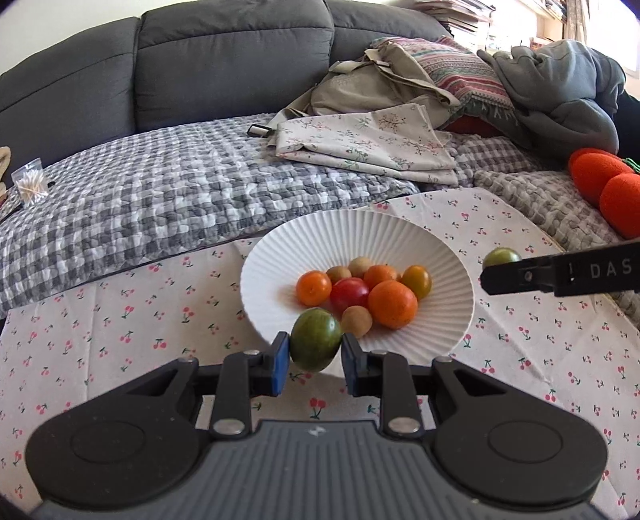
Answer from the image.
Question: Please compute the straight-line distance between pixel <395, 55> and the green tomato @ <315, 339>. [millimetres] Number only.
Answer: 772

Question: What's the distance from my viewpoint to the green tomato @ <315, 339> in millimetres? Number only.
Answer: 142

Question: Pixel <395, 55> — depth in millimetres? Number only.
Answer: 603

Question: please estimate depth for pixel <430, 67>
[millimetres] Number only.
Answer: 563

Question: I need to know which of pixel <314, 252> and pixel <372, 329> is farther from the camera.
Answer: pixel <314, 252>

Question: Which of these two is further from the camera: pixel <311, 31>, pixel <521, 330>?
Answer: pixel <311, 31>

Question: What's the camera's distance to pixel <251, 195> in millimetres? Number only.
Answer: 377

